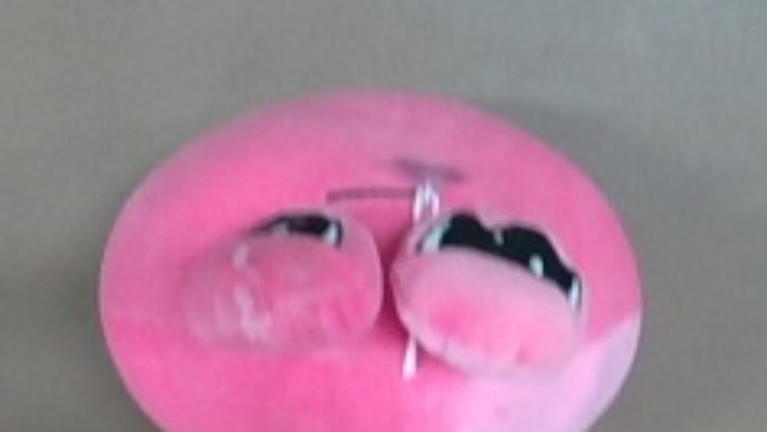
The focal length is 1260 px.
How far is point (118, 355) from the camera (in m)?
0.438
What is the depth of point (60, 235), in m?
0.520
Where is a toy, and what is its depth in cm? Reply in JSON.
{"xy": [375, 310], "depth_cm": 34.3}
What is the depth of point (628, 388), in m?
0.530
